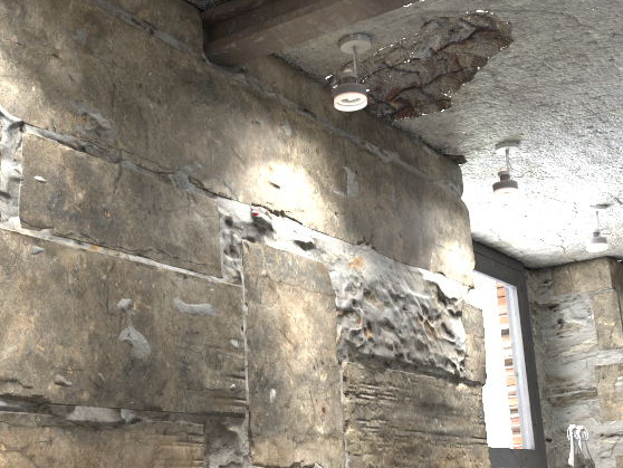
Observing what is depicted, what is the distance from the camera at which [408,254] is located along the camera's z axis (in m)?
2.72

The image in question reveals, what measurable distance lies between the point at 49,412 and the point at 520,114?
5.66 feet

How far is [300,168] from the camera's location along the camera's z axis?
2.32 metres

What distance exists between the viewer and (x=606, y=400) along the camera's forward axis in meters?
4.41

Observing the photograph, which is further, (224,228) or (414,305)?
(414,305)

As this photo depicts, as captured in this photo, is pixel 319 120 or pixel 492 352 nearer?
pixel 319 120

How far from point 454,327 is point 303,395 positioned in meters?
0.83

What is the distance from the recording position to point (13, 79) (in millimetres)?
1603

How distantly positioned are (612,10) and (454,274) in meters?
0.98

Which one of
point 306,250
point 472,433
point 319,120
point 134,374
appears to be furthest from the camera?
point 472,433

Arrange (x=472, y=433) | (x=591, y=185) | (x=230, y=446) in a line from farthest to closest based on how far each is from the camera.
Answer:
(x=591, y=185)
(x=472, y=433)
(x=230, y=446)

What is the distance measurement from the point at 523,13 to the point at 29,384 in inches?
53.5

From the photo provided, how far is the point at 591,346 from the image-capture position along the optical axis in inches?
176

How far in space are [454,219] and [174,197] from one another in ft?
4.39

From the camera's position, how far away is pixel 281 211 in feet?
7.30

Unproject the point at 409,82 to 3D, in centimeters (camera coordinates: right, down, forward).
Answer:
(25, -39, 258)

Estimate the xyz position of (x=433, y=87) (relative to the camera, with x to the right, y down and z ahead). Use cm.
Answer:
(32, -38, 261)

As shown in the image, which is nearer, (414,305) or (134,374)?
(134,374)

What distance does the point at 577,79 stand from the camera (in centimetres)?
260

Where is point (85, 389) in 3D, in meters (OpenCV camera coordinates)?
(-0.37, 0.25, 1.60)

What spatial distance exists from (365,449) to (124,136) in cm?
98

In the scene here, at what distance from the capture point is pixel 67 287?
1.60 m

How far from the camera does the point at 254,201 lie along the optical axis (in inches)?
83.9
